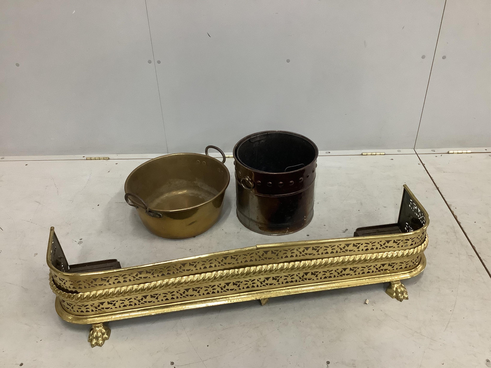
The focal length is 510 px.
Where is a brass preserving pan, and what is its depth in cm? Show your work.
Position in the image: (178, 193)
Endpoints: (128, 203), (229, 181)
Span in pixels = sqrt((229 - 128)^2 + (203 - 181)^2) = 103 px
Physical span ≈ 38.9 cm
Distance = focal length * physical span / span in pixels = 510 * 38.9 / 103 = 192.6 cm
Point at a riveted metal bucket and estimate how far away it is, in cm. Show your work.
Position in the image: (275, 181)
Endpoints: (274, 234), (275, 130)
Span in pixels = sqrt((275 - 274)^2 + (234 - 130)^2) = 104 px
Physical span ≈ 35.9 cm
Distance = focal length * physical span / span in pixels = 510 * 35.9 / 104 = 176.0 cm
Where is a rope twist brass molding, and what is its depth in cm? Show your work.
Position in the image: (235, 273)
Endpoints: (58, 296), (423, 249)
Span in pixels = sqrt((423 - 58)^2 + (296 - 249)^2) = 368 px
Physical span ≈ 110.5 cm
Distance = focal length * physical span / span in pixels = 510 * 110.5 / 368 = 153.1 cm
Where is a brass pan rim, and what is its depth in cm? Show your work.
Position in the image: (189, 208)
Endpoints: (124, 185), (229, 178)
Span in pixels = sqrt((229 - 124)^2 + (185 - 178)^2) = 105 px
Physical span ≈ 36.1 cm
Distance = focal length * physical span / span in pixels = 510 * 36.1 / 105 = 175.3 cm
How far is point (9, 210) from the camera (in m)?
1.963
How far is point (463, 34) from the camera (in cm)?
202.4
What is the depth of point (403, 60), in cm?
207.7
